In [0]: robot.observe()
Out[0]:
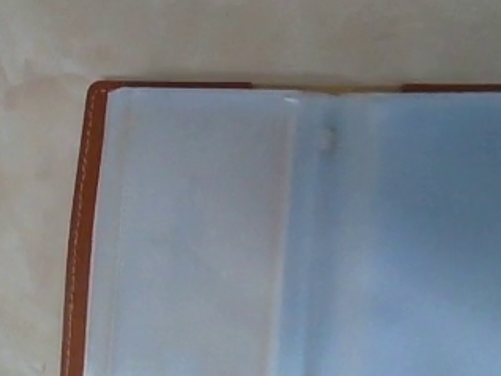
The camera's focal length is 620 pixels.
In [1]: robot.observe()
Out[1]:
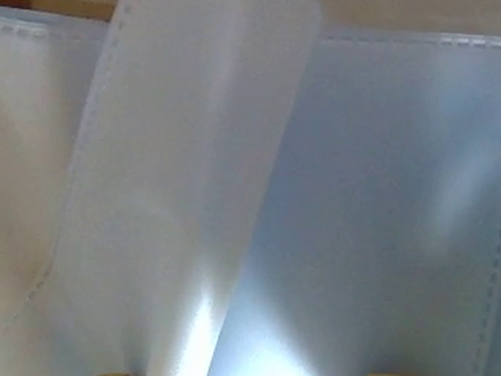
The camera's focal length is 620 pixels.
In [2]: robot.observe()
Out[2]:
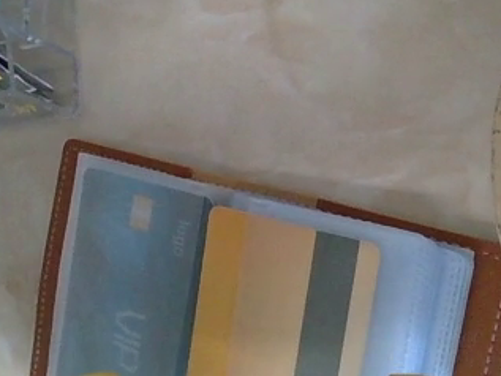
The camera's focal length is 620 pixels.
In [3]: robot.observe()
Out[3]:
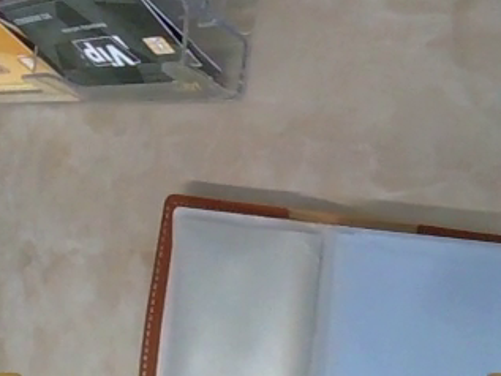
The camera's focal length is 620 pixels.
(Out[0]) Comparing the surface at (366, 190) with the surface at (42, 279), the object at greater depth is the surface at (42, 279).
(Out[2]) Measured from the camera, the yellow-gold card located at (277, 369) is 181 mm away.
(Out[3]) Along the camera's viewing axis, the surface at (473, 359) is 152 mm out.
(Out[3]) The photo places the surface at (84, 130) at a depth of 294 mm.
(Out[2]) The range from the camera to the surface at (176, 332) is 199 mm.
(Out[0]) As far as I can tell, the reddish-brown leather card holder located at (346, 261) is 169 mm from the camera.
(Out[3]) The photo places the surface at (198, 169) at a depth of 240 mm.
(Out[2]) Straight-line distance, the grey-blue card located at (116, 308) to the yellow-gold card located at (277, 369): 62 mm.
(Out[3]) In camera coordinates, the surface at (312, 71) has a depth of 209 mm.
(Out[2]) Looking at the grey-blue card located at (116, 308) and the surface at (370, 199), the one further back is the grey-blue card located at (116, 308).
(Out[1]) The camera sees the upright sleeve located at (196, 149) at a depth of 85 mm.
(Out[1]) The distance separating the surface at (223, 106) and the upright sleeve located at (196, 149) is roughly 7 mm.
